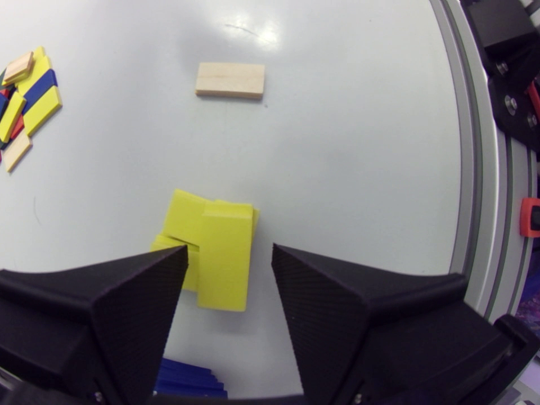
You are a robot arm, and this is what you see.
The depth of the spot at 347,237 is 15 cm.
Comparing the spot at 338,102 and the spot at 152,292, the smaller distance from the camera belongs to the spot at 152,292.
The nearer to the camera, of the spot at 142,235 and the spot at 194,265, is the spot at 194,265.
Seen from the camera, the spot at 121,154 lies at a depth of 14 cm.
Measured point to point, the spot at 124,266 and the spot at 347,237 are 12 cm apart.
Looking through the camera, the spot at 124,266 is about 8 cm away.
